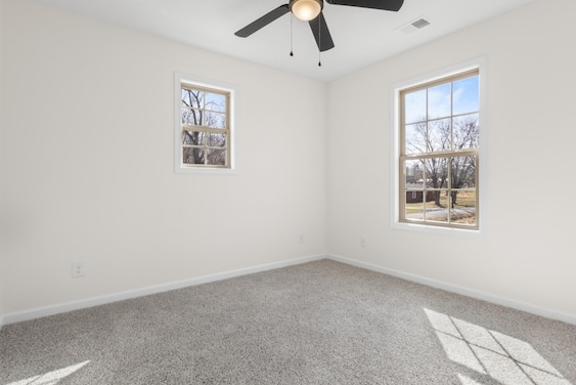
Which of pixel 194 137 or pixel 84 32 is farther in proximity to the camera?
pixel 194 137

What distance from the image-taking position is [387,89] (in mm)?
3778

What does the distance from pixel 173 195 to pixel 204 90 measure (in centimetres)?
126

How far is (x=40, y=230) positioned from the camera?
2.77 m

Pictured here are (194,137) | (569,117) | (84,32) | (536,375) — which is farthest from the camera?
(194,137)

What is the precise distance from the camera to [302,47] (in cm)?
347

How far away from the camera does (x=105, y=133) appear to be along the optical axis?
304 centimetres

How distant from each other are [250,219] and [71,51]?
2.43 m

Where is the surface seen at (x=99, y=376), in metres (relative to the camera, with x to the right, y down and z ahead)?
(-1.08, 1.05, 1.91)

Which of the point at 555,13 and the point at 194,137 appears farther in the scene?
the point at 194,137

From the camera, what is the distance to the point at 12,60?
2.64m

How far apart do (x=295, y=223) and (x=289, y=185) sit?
1.76 feet

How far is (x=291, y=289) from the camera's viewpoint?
3.37m

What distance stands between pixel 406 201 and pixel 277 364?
249 centimetres

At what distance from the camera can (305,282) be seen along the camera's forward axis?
3.61 metres

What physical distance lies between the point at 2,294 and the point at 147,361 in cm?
152

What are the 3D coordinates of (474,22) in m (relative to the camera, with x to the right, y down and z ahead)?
(1.76, -1.61, 2.85)

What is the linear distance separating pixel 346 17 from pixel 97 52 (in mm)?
2316

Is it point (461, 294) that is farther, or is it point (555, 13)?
point (461, 294)

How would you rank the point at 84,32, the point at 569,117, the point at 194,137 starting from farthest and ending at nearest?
the point at 194,137
the point at 84,32
the point at 569,117

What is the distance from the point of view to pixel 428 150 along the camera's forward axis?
3.51 metres

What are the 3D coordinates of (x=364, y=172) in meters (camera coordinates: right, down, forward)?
(1.02, -0.27, 4.11)

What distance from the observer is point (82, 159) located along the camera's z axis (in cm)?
293
